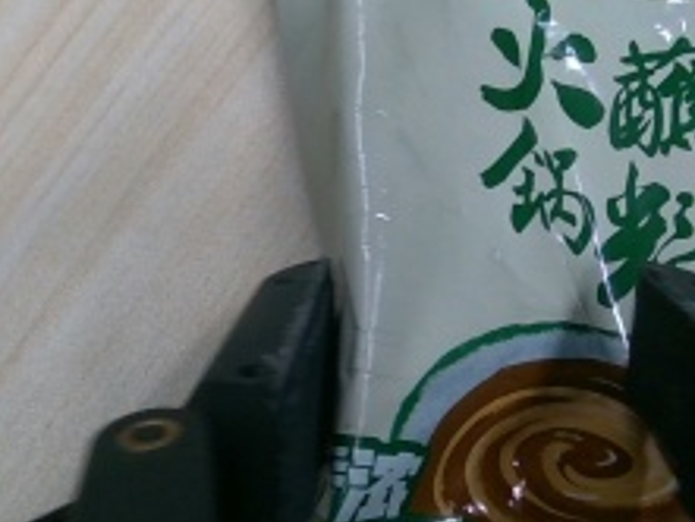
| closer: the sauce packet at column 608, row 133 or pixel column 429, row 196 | pixel column 429, row 196 |
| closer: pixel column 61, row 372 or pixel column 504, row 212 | pixel column 504, row 212 |
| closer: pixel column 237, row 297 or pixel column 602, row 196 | pixel column 602, row 196 |
